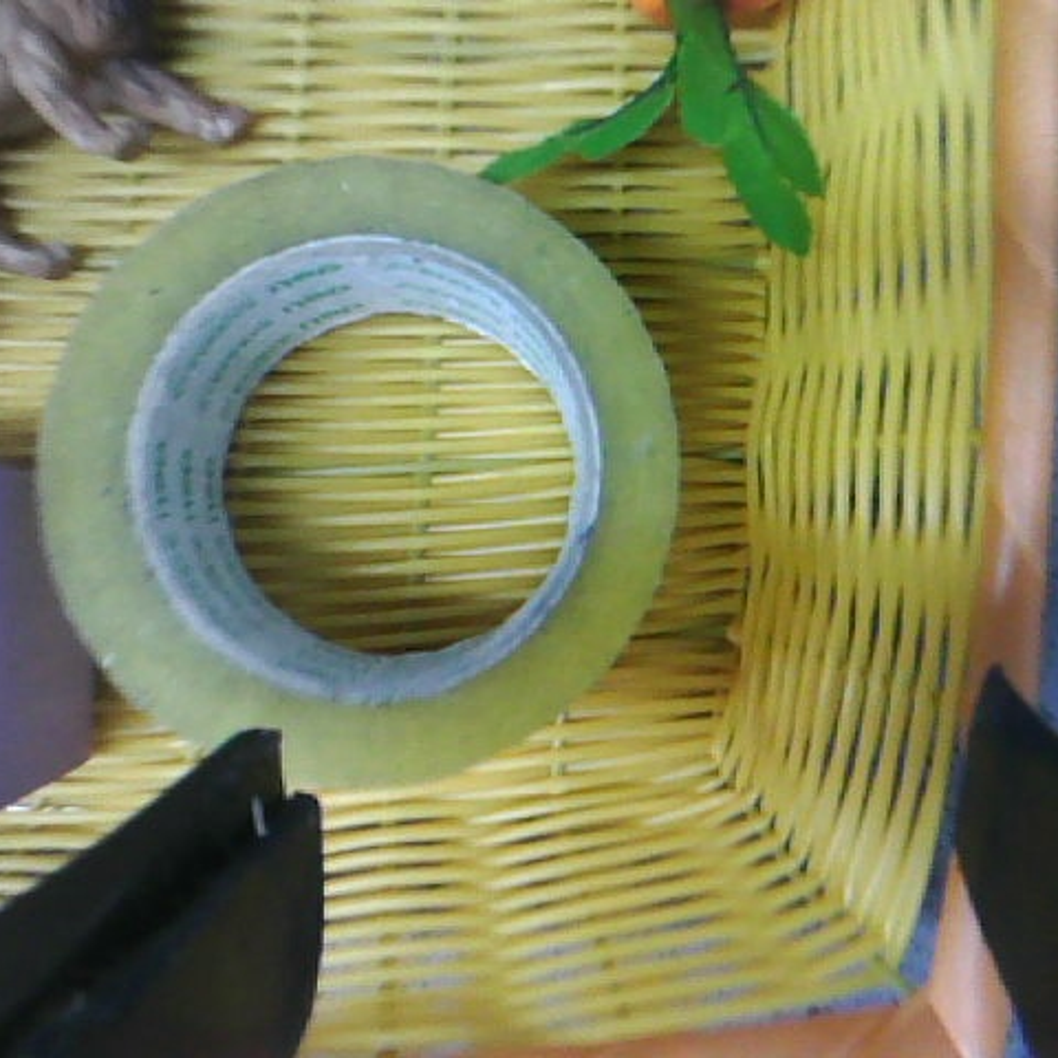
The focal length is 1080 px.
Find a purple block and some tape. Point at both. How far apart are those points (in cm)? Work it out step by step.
Purple block: at (3, 671), depth ≈ 19.3 cm
Tape: at (311, 247), depth ≈ 19.5 cm
Gap in the image plane ≈ 9.2 cm
Depth gap = 19.5 - 19.3 = 0.2 cm
Distance = √(gap in the image plane² + depth gap²) = √(9.2² + 0.2²) = 9.2 cm
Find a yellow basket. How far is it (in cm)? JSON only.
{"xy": [702, 849], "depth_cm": 22.6}
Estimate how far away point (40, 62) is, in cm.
21.8
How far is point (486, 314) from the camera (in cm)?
22.0
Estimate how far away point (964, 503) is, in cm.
19.5
